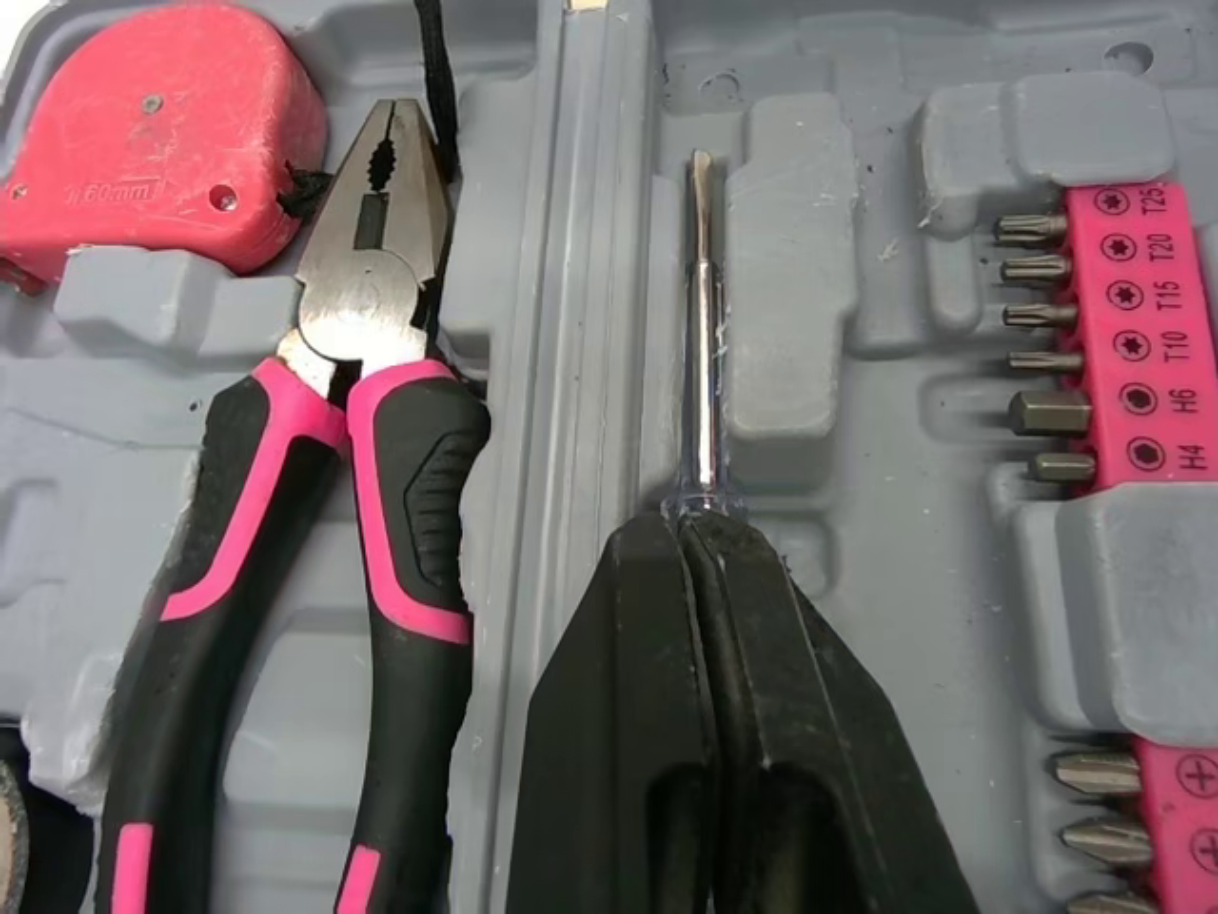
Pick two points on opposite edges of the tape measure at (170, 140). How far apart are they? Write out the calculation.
Real size ≈ 5.9 cm
Edge pixels: (18, 154), (325, 127)
Size in pixels = √((325 - 18)² + (154 - 127)²) = 308 px
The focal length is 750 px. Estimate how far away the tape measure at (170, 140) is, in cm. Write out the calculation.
Distance from the camera = focal length × real size / size in pixels = 750 × 5.9 / 308 = 14.4 cm
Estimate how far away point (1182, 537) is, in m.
0.093
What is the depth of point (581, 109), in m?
0.129
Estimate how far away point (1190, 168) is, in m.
0.117
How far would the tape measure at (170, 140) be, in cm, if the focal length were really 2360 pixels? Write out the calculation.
Distance from the camera = focal length × real size / size in pixels = 2360 × 5.9 / 308 = 45.2 cm
